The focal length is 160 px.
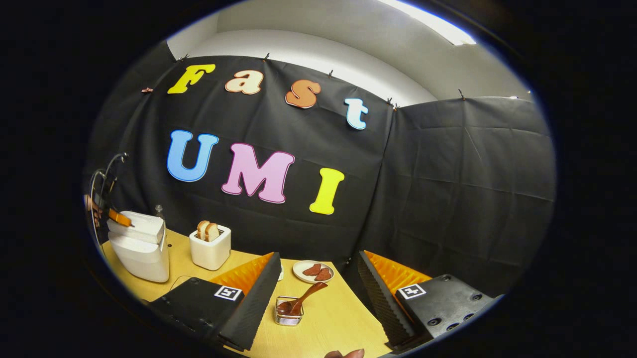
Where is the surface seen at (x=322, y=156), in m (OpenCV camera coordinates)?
(0.013, -0.174, 0.924)

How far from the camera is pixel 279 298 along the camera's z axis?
40.7 cm

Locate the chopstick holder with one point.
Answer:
(288, 321)

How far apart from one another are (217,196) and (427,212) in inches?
45.44

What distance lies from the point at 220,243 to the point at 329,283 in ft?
1.620

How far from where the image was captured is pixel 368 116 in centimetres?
106.4

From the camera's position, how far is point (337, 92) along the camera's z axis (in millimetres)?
971

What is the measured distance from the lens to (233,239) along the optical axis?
750 millimetres

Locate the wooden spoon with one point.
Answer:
(303,298)

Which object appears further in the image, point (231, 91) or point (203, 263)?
point (231, 91)

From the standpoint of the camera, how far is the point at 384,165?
1121mm

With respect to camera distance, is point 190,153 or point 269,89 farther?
point 269,89

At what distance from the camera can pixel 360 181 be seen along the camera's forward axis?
1.019m

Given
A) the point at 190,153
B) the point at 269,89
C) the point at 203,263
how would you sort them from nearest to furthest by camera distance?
the point at 203,263, the point at 190,153, the point at 269,89

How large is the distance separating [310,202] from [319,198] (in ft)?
0.199

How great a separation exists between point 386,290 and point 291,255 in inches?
36.33

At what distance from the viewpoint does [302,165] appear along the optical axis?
2.899ft

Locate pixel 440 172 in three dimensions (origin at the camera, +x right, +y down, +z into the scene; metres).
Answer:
(0.699, -0.067, 0.734)

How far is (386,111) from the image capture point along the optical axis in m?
1.153
